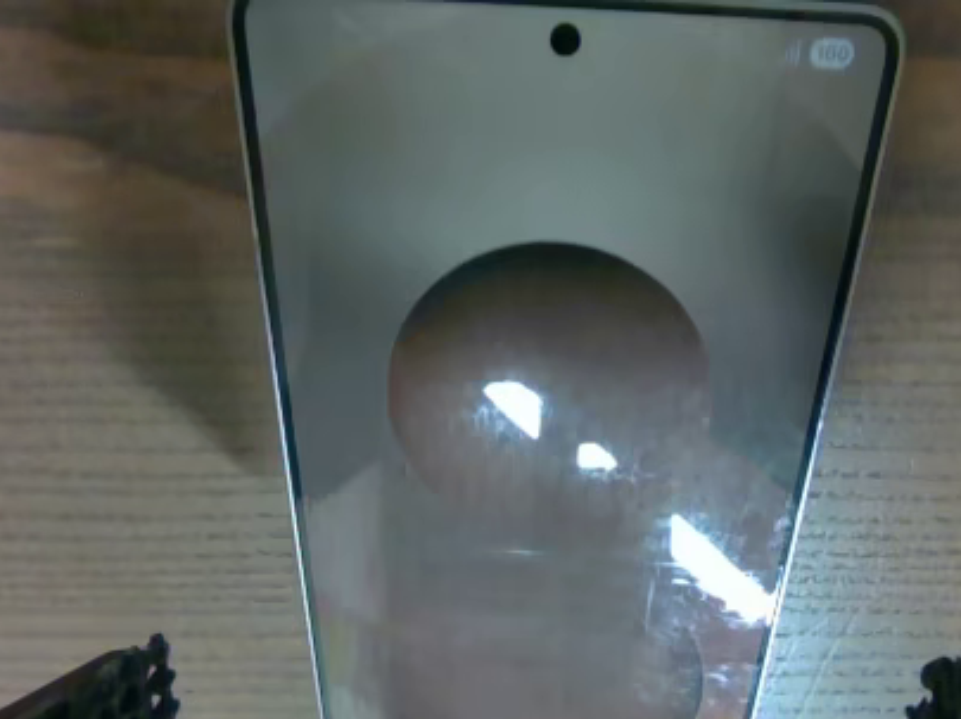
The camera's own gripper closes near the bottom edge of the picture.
Tell me how much farther the gripper must advance to line up with the phone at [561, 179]. Reply in plain English. Looking down the gripper's axis, the fingertips are behind the phone by 3.0 cm.
In the wrist-mounted camera's picture, how far above or below the tool's aim does the phone appear? Reply in plain English. The TCP, moving up or down in the tool frame to center on the phone, needs to go 5.8 cm up.
